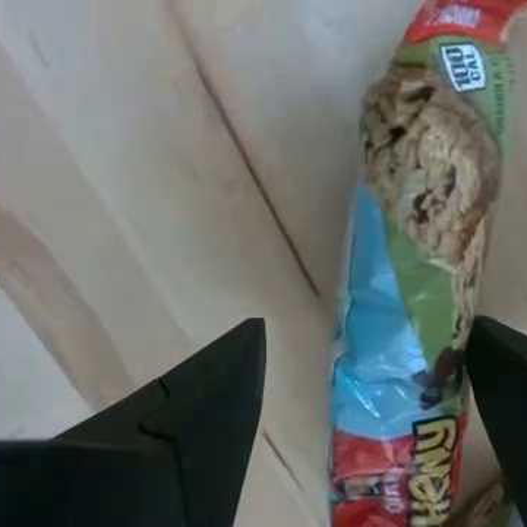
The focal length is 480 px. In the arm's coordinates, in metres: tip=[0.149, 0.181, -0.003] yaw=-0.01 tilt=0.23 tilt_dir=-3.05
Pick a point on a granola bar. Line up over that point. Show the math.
Granola bar: at (410, 278)
Going straight down, the gripper lands at: (375, 339)
Gap right in the picture ≈ 0.008 m
Gap up in the picture ≈ 0.024 m
Picture right, in the arm's axes = (cos(yaw), sin(yaw)) = (cos(-0.01), sin(-0.01)) = (1.000, -0.010)
Picture up, in the arm's axes = (-sin(yaw), cos(yaw)) = (0.010, 1.000)
Move = gap right × picture right + gap up × picture up = 0.008 × (1.000, -0.010) + 0.024 × (0.010, 1.000) = (0.008, 0.024) m
Target = tip + move = (0.149, 0.181) + (0.008, 0.024) = (0.157, 0.205) m
Length of the move = √(0.008² + 0.024²) = 0.025 m
Lined up already (within 0.02 m)? 0.025 ≥ 0.02, so no
